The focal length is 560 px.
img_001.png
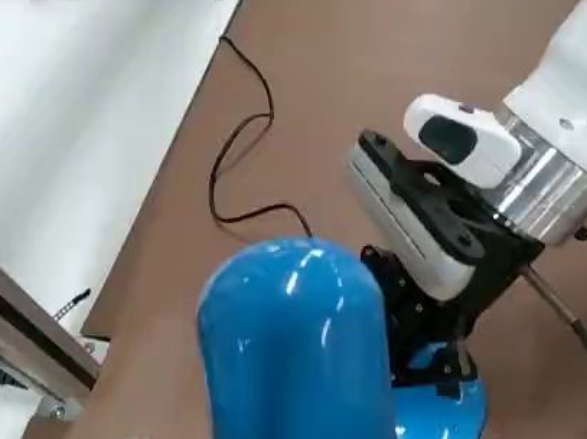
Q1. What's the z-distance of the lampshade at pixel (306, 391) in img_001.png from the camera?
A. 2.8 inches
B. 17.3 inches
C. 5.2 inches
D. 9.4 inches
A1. C

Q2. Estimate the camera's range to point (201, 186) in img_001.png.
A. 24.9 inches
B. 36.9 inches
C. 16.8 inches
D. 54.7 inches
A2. A

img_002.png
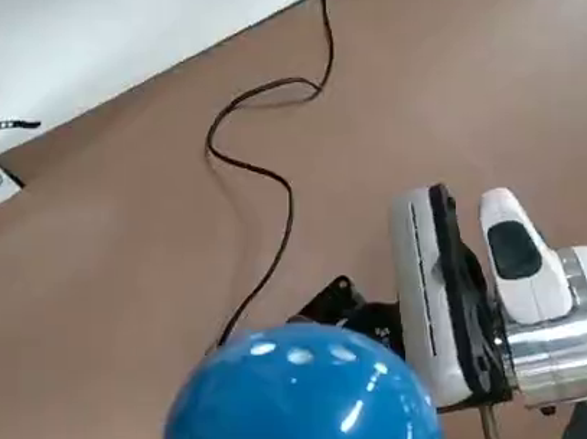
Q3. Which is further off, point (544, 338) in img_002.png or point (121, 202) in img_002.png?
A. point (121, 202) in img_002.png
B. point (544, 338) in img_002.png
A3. A

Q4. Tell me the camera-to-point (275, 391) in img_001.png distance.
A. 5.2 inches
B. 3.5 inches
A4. A

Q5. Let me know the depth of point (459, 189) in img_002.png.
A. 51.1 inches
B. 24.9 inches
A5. B

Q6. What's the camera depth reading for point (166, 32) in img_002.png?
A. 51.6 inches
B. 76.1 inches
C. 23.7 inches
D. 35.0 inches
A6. C

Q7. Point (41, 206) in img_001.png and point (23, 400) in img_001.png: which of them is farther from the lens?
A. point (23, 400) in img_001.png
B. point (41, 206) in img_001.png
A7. B

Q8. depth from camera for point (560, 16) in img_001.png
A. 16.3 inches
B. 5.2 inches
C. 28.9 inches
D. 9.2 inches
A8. C

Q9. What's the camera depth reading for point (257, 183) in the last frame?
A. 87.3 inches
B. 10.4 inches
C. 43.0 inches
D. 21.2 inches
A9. D

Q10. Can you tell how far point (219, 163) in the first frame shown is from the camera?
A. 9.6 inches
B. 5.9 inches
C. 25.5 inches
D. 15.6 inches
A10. C

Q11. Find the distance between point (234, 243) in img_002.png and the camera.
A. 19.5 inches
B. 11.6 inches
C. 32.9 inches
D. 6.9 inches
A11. A

